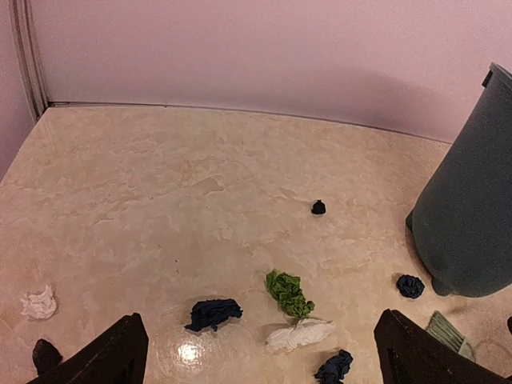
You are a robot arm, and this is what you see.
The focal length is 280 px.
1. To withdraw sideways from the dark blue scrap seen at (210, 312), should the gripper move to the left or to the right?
Right.
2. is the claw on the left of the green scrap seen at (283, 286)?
Yes.
